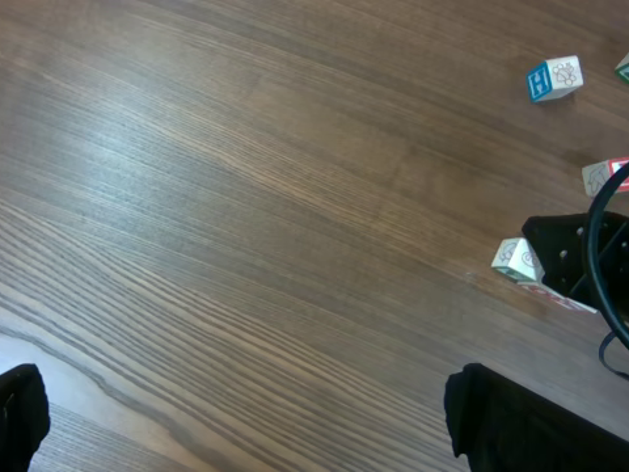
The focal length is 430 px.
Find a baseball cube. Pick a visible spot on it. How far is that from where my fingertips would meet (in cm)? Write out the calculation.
Where the fingertips would meet: pixel (249, 387), depth ≈ 9.5 cm
Baseball cube: pixel (554, 79), depth ≈ 39.9 cm
Forward = object depth - fingertip depth = 39.9 - 9.5 = 30.4 cm
Right of the fingertips ≈ 28.7 cm
Down from the fingertips ≈ -18.4 cm
Straight-line distance = √(forward² + right² + down²) = √(30.4² + 28.7² + (-18.4)²) = 45.7 cm
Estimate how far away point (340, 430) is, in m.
0.399
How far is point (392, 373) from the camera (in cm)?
40.4
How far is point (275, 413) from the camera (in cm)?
39.9
